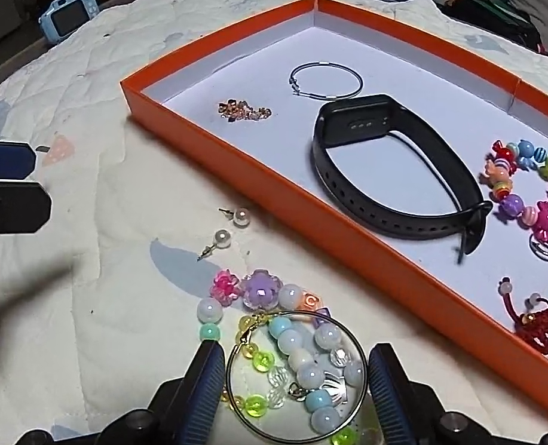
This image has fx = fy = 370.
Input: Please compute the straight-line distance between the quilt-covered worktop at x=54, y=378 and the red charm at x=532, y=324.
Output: Around 7.7 inches.
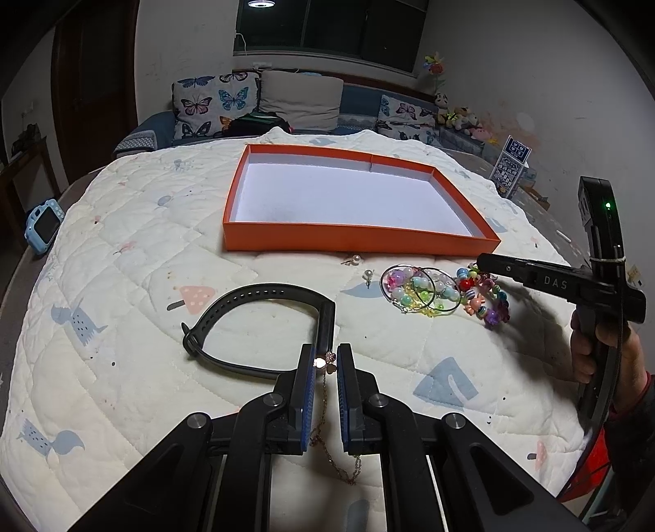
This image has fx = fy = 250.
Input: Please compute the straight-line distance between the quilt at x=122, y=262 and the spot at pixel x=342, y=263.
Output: Around 8.3 inches.
